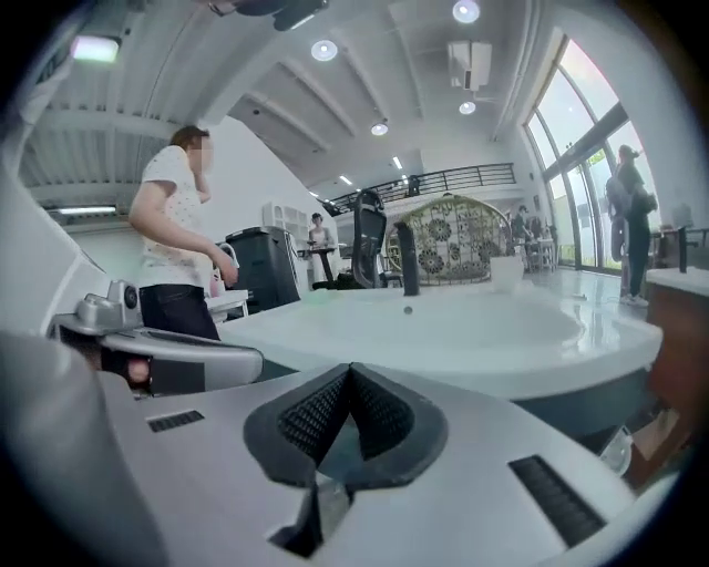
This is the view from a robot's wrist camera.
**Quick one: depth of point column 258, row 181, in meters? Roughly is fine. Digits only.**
2.63

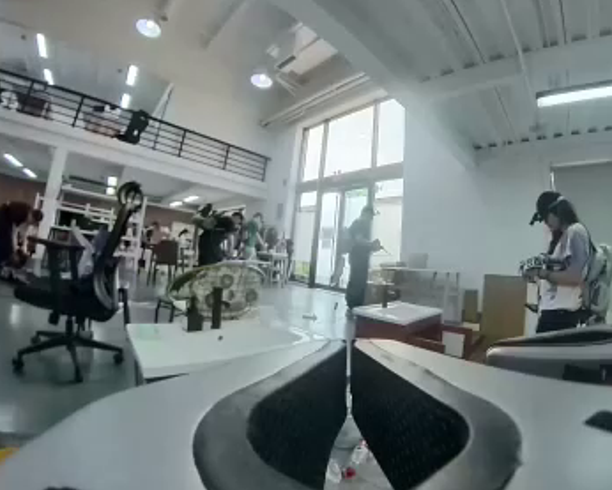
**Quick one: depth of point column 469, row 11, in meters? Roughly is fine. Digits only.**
1.27

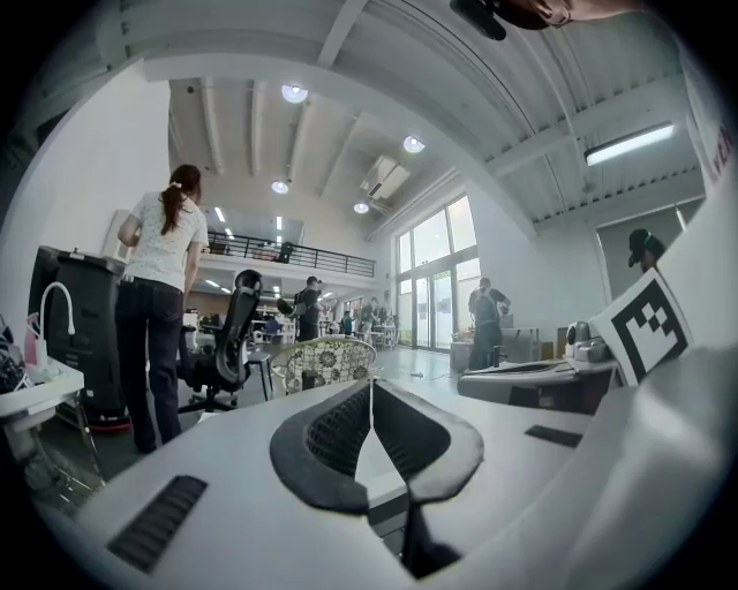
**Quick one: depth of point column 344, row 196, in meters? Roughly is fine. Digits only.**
5.82

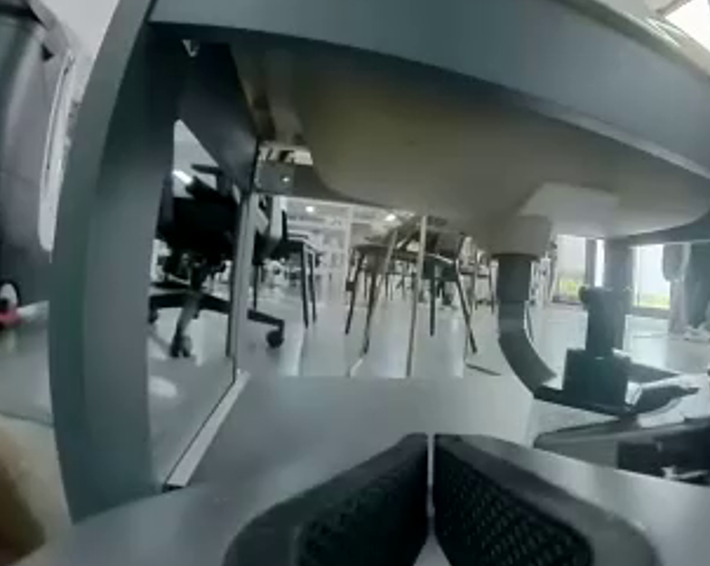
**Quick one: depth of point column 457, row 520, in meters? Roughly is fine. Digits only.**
0.09

